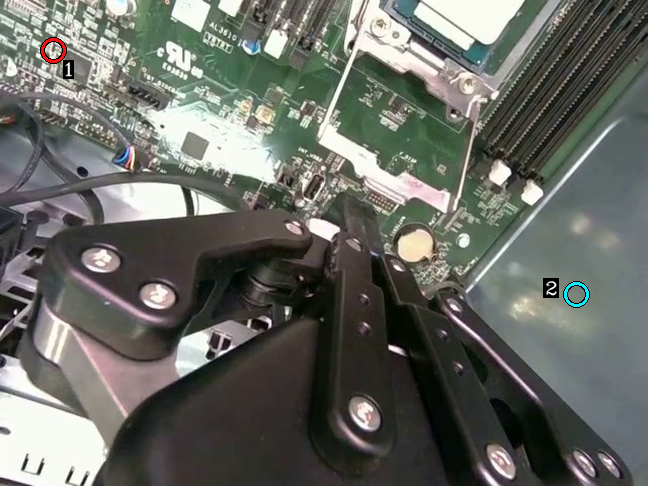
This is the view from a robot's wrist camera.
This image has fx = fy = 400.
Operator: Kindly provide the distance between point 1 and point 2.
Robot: Around 24.8 cm, point to point.
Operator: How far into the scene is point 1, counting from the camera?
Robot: Estimated at 17.3 cm.
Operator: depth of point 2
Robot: I'd say 16.7 cm.
